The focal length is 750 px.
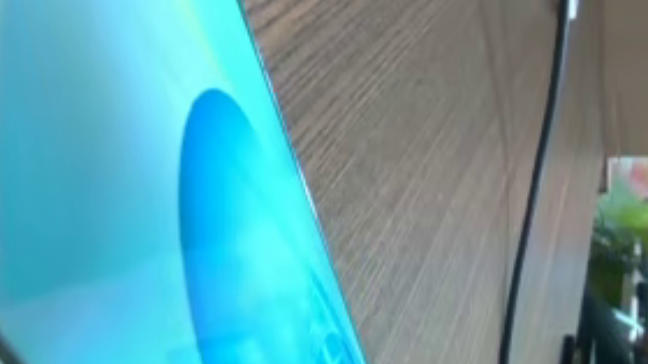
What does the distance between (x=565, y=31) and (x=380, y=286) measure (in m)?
0.334

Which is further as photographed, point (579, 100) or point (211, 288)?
point (579, 100)

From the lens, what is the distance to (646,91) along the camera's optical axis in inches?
31.00

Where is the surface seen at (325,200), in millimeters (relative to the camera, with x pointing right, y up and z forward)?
(0, -4, 142)

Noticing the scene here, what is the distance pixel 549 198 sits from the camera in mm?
424

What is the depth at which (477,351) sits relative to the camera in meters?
0.262

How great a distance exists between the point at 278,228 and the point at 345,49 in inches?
2.62

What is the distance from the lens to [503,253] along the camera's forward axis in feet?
1.006

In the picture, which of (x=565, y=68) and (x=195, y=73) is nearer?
(x=195, y=73)

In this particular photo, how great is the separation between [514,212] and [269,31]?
0.749 ft

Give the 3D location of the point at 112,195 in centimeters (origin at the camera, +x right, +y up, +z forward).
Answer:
(-1.8, -0.1, 6.5)

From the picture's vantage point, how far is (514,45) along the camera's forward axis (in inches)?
12.71

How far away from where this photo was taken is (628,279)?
2.224 metres

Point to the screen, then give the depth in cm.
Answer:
(149, 214), 7.0 cm

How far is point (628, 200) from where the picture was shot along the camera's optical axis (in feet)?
7.828

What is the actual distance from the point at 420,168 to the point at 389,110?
0.089ft

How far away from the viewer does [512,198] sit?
32.2cm

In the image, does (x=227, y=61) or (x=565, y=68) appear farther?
(x=565, y=68)
